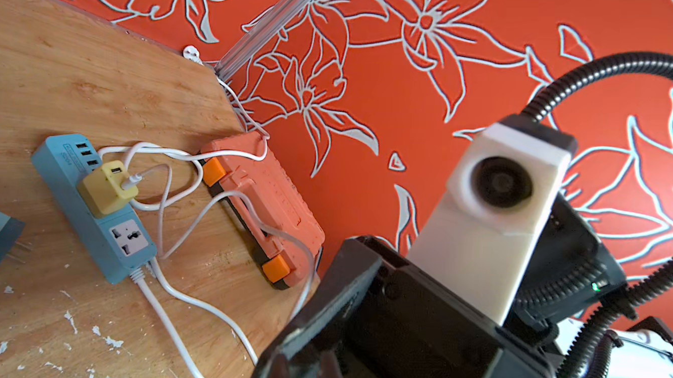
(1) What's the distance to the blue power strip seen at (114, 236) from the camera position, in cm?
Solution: It's about 36.0 cm away.
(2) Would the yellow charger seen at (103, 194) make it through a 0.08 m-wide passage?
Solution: yes
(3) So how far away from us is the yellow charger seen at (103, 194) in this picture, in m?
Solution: 0.339 m from the camera.
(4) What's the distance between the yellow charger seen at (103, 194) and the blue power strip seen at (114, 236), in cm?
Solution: Best guess: 4.7 cm.
